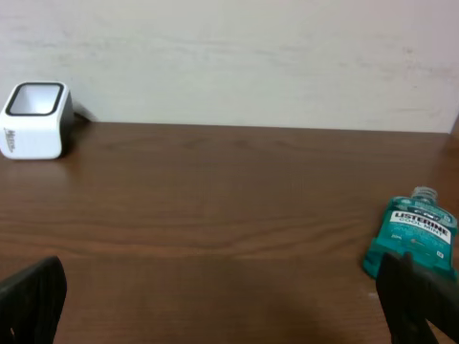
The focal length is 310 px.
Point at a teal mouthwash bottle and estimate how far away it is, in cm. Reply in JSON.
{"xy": [419, 229], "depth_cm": 32.7}
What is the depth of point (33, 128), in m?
0.432
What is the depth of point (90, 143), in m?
0.523
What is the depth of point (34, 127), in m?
0.431
